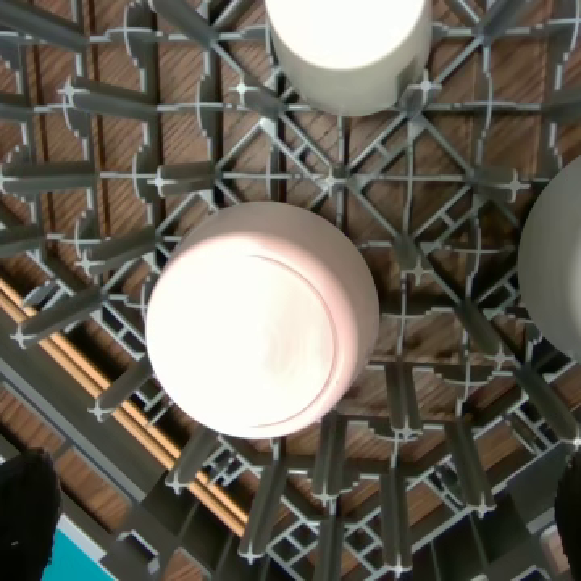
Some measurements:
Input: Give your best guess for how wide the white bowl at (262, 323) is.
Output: Maybe 9.9 cm.
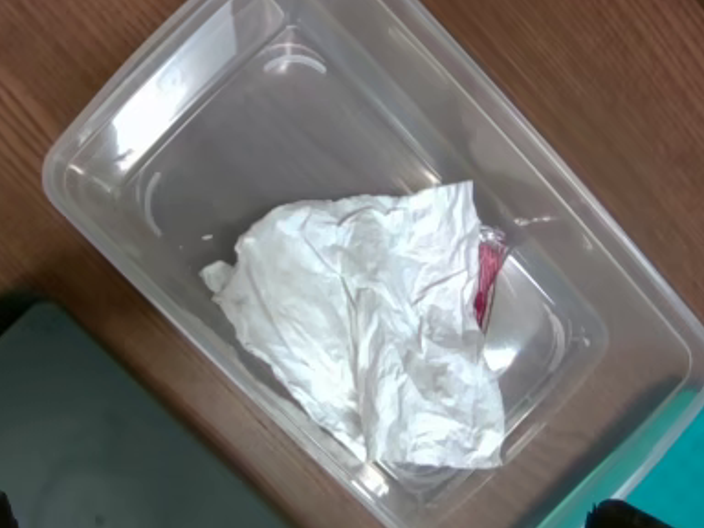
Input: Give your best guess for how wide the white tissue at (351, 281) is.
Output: Maybe 13.3 cm.
